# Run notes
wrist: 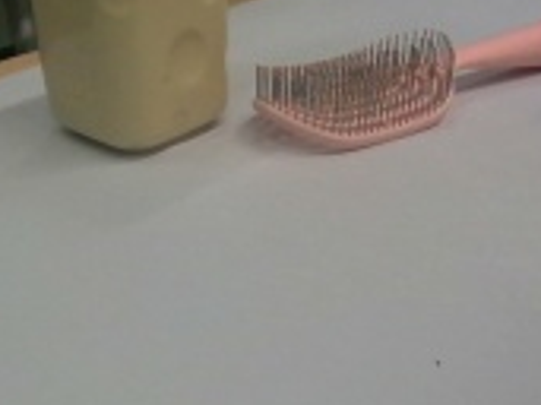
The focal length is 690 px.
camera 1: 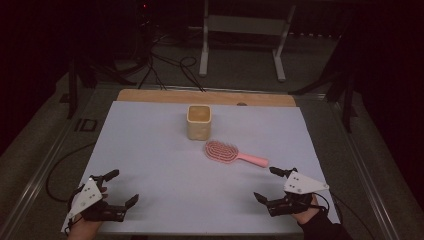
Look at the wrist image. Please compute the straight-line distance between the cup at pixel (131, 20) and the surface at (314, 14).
Roughly 12.1 inches.
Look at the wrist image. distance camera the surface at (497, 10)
23.6 inches, roughly.
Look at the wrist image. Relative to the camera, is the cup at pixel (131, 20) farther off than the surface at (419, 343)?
Yep
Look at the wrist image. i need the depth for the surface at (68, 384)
Around 8.4 inches.
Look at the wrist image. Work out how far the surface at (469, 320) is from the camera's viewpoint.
About 9.7 inches.
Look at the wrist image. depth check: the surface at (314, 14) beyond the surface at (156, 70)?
Yep
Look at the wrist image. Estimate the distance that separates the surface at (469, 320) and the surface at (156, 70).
They're about 7.6 inches apart.
